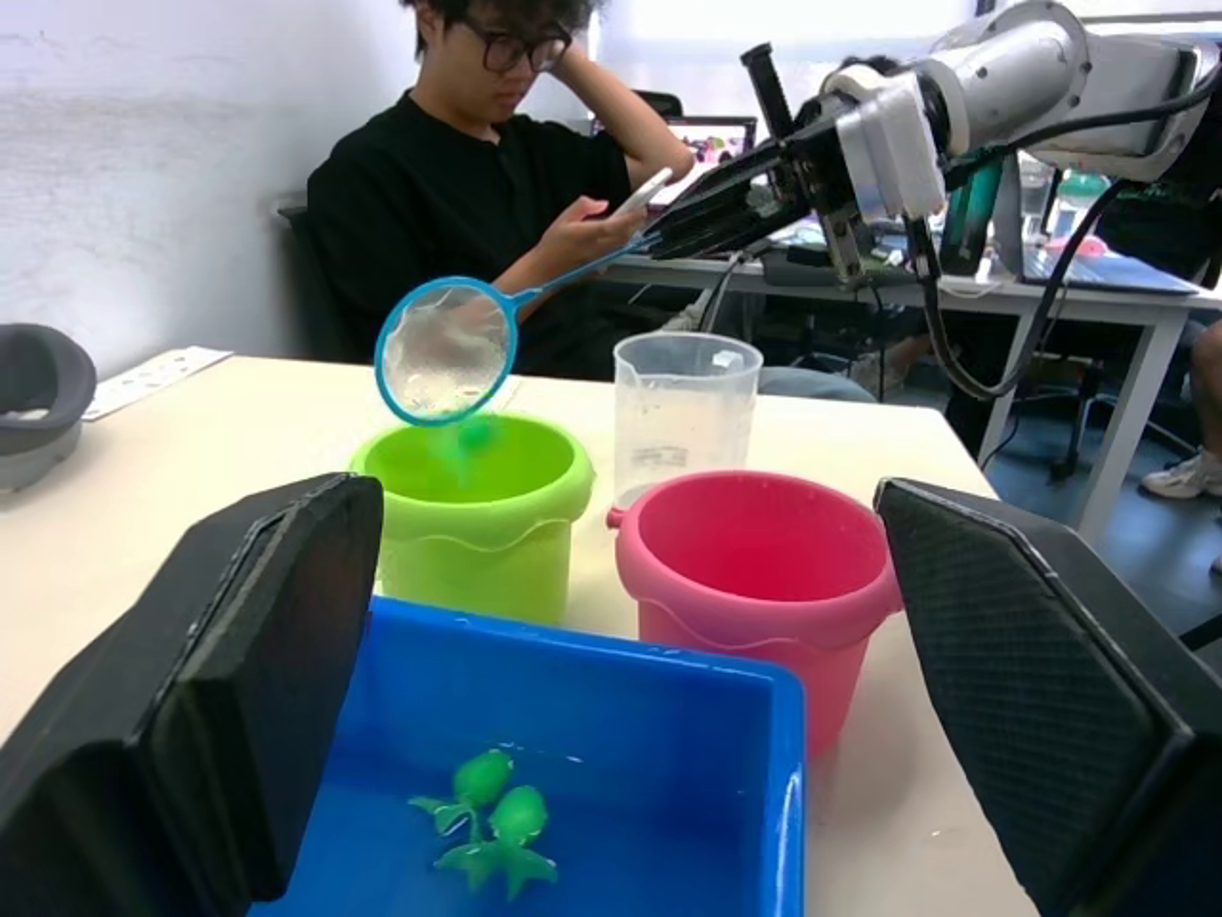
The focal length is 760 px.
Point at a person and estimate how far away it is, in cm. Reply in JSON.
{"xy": [501, 182], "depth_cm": 99.2}
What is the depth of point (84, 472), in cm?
53.3
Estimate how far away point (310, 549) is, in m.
0.072
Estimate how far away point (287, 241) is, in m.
0.917
